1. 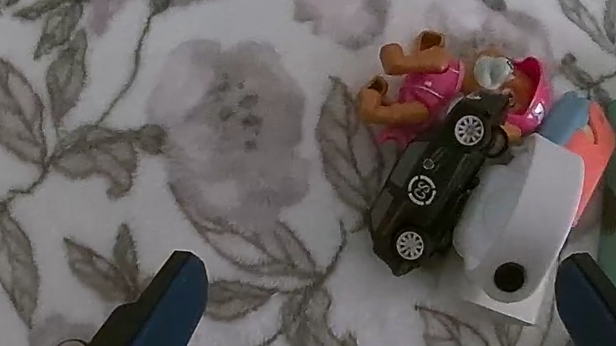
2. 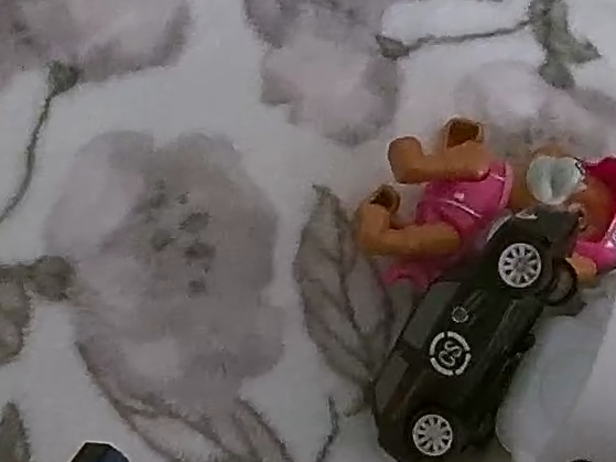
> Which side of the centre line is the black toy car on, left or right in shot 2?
right
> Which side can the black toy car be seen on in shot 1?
right
